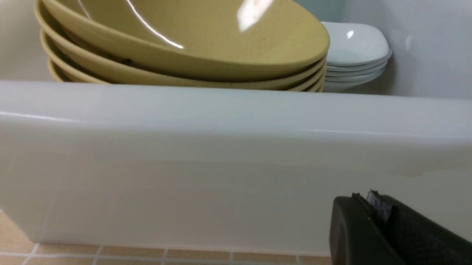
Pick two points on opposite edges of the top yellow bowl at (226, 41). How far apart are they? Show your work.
True span ≈ 17.0 cm
Edges: (84, 40), (329, 40)
Span in the image = 329 - 84 = 245 px
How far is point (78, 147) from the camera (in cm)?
14.5
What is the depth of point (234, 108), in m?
0.140
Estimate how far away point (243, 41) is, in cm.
32.7
